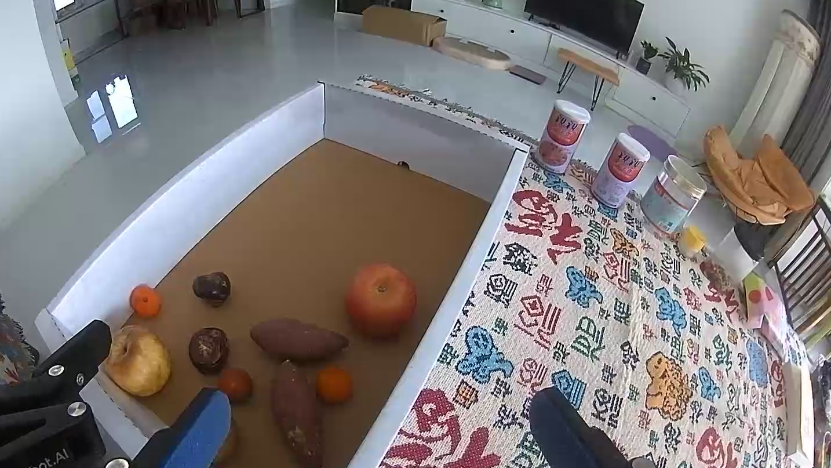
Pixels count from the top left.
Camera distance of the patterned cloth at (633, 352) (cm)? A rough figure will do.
36 cm, roughly.
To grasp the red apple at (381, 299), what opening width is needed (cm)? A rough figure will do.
I'd say 7 cm.
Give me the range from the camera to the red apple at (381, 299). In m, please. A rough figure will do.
It's 0.32 m away.
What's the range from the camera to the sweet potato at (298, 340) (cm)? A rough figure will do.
Looks like 31 cm.
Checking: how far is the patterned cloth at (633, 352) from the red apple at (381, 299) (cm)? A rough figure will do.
Roughly 33 cm.
